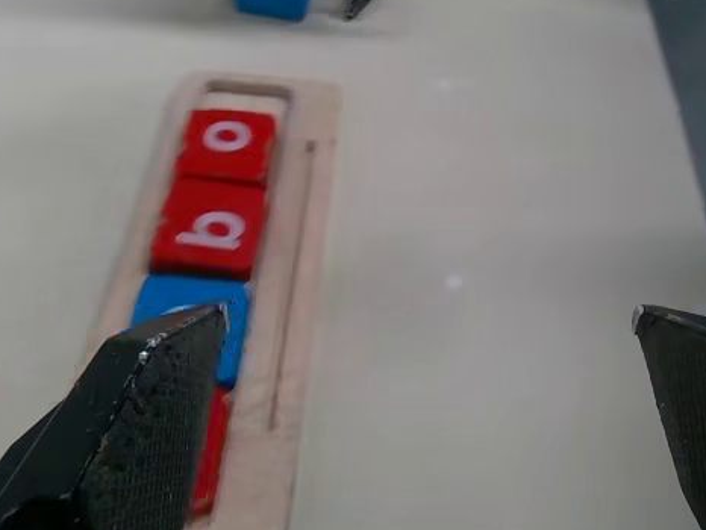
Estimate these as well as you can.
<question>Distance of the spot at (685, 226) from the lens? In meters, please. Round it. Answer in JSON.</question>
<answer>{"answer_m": 0.21}</answer>
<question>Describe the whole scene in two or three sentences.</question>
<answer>A light wooden holder containing red and blue blocks, some with white letters, lies on a pale, glossy surface. Two black gripper fingers reach in from the left and right edges. Part of another blue object is visible at the top of the photo.</answer>
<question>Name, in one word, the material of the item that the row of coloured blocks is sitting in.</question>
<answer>Wood</answer>
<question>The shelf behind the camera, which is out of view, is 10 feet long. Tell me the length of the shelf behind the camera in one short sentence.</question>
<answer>The shelf behind the camera is 10 feet long.</answer>
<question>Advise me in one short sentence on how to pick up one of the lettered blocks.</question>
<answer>Grip the block gently by its opposite sides and lift it straight up out of the recess.</answer>
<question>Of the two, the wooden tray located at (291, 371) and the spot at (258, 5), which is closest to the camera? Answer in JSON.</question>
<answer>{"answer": "wooden tray located at (291, 371)"}</answer>
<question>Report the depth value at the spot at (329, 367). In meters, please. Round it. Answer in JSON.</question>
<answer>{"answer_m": 0.17}</answer>
